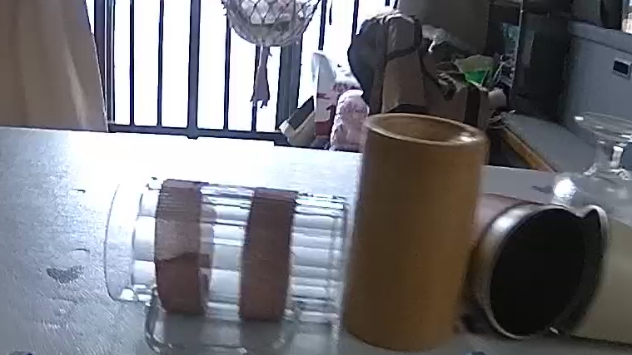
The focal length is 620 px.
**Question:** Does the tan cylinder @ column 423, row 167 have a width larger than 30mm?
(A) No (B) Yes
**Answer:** B

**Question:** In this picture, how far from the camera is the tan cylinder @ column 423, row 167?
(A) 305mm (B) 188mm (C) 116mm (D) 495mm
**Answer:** A

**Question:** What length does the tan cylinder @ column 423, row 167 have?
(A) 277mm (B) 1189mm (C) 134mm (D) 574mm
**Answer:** C

